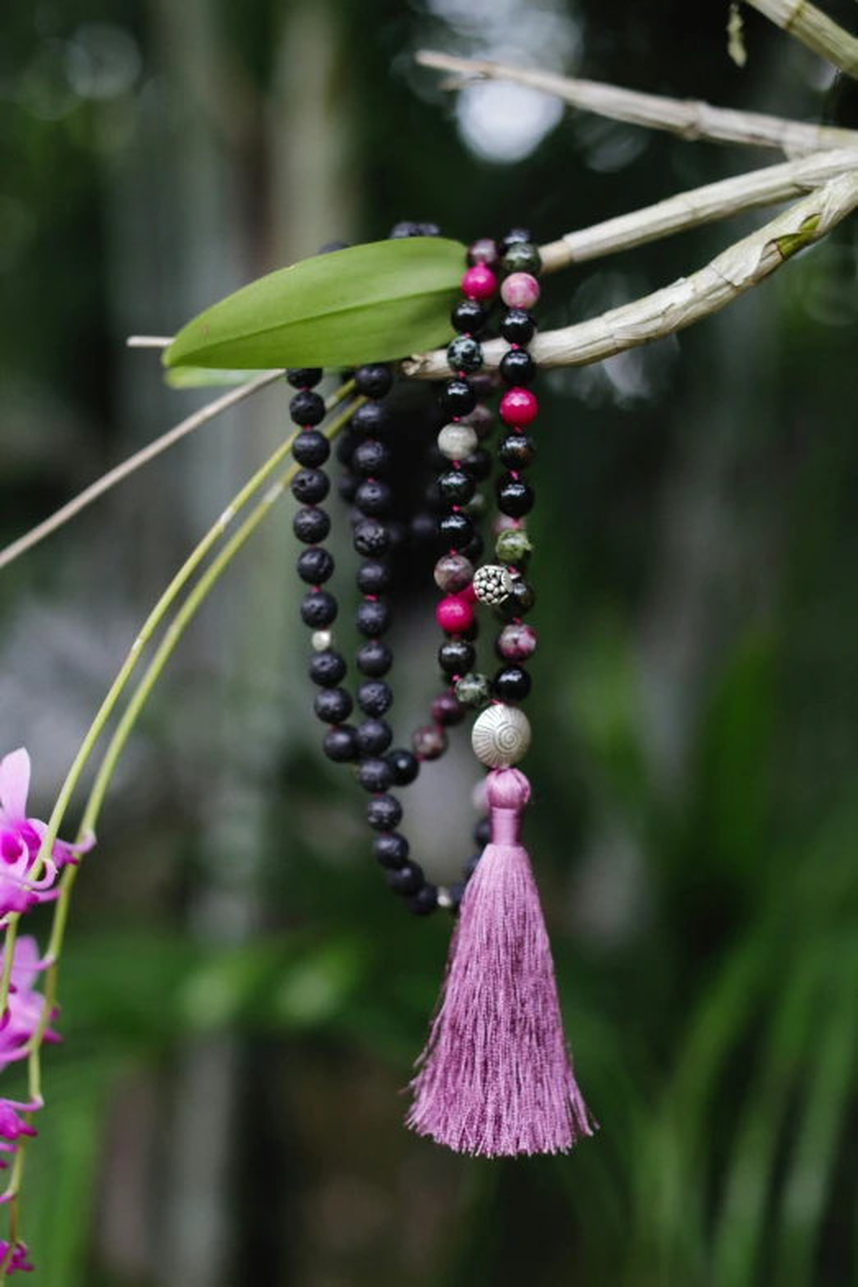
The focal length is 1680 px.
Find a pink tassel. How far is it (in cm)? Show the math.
Location: (500, 1013)
Opposite edges: (497, 1154), (503, 770)
Span in the image = √((503 - 497)² + (1154 - 770)²) = 384 px
Actual span ≈ 8.6 cm
Depth = focal length × actual span / span in the image = 1680 × 8.6 / 384 = 37.6 cm
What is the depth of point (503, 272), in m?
0.375
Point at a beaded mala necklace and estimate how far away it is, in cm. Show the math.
Location: (500, 896)
Opposite edges: (415, 226), (493, 1153)
Span in the image = √((493 - 415)² + (1153 - 226)²) = 930 px
Actual span ≈ 20.8 cm
Depth = focal length × actual span / span in the image = 1680 × 20.8 / 930 = 37.6 cm
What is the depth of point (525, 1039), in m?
0.376
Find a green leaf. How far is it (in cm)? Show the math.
Location: (332, 309)
Opposite edges: (165, 355), (461, 276)
Span in the image = √((461 - 165)² + (355 - 276)²) = 306 px
Actual span ≈ 6.6 cm
Depth = focal length × actual span / span in the image = 1680 × 6.6 / 306 = 36.2 cm
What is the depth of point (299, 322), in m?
0.362
